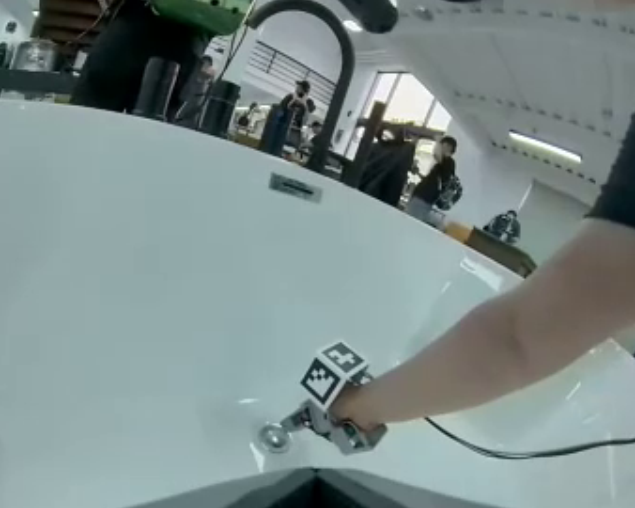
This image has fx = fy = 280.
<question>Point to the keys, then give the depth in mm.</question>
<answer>Not visible</answer>
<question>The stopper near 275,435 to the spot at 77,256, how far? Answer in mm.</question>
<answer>426</answer>
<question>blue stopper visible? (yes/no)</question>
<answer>No</answer>
